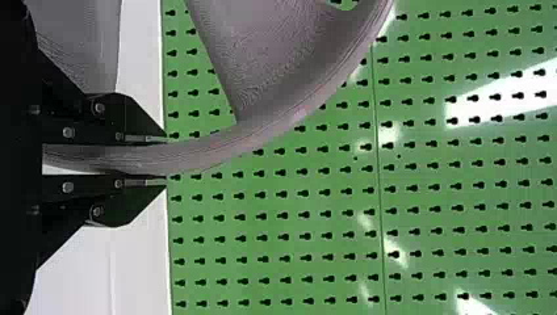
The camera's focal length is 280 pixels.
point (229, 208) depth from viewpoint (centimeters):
66.7
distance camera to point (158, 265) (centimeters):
61.6
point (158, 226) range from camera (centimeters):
62.4
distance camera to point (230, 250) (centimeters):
66.4
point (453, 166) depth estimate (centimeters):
64.8
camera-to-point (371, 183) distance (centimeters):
65.2
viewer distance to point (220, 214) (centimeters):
66.7
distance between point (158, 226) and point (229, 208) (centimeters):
15.9
